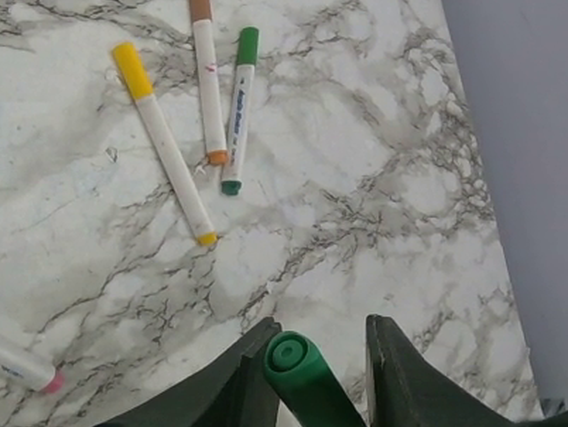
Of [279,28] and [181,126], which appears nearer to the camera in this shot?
[181,126]

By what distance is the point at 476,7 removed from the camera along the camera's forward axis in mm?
651

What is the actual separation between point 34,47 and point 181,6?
0.347 ft

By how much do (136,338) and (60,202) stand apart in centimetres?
8.1

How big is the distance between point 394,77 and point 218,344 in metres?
0.326

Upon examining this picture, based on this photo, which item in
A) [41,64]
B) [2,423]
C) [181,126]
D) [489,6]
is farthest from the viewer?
[489,6]

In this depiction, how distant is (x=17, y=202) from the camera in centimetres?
28.2

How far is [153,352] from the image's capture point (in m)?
0.314

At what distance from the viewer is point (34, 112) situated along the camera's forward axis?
297 millimetres

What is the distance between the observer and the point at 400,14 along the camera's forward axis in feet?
1.866

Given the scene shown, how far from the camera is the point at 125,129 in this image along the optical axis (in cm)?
33.0

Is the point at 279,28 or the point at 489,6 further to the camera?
the point at 489,6

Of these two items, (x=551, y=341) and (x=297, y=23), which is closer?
(x=297, y=23)

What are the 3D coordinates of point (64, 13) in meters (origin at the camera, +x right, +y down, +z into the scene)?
(-0.116, -0.106, 0.319)

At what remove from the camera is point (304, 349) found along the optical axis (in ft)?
0.406

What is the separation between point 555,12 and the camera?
59.4 centimetres

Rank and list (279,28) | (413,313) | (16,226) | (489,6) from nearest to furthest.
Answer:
(16,226) → (279,28) → (413,313) → (489,6)

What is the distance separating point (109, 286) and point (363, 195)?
24.0cm

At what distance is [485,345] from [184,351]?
0.385 metres

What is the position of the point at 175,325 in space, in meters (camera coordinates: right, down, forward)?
(-0.062, 0.066, 0.327)

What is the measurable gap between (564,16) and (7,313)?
600 mm

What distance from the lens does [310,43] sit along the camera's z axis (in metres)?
0.459

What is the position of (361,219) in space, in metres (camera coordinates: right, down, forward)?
(0.066, 0.006, 0.465)
